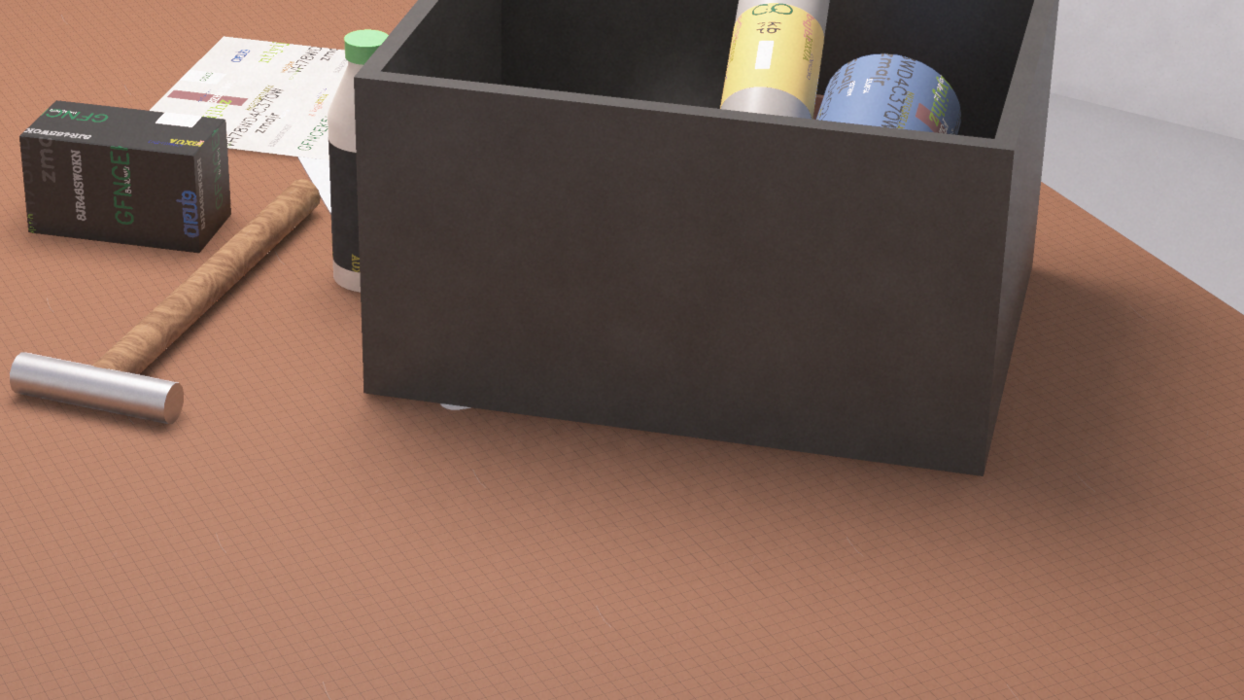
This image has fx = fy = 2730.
Q1. The box at (126, 176) — depth in feet?
A1. 6.3 ft

Q2. Pixel (809, 648) — depth in feet?
A2. 5.0 ft

Q3. Pixel (794, 319) — depth in feet?
A3. 5.4 ft

Q4. The hammer at (162, 326) — depth in feet?
A4. 5.9 ft

Q5. Pixel (744, 85) — depth in feet?
A5. 5.7 ft

Q6. Pixel (609, 48) — depth in feet?
A6. 6.3 ft

